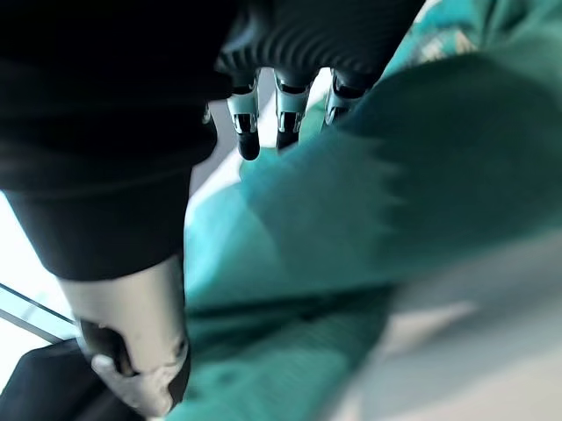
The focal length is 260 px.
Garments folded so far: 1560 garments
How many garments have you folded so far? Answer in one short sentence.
I have folded 1560 garments so far.
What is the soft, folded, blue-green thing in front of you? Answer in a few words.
A piece of teal fabric
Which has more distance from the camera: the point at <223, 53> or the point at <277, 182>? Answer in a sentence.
For the point at <277, 182> versus the point at <223, 53>, the deeper object is the point at <277, 182>.
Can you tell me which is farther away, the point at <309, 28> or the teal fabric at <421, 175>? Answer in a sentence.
Comparing how far the point at <309, 28> and the teal fabric at <421, 175> are from the camera, the farther is the teal fabric at <421, 175>.
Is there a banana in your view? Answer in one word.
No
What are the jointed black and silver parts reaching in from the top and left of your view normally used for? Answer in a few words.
Gripping and handling objects
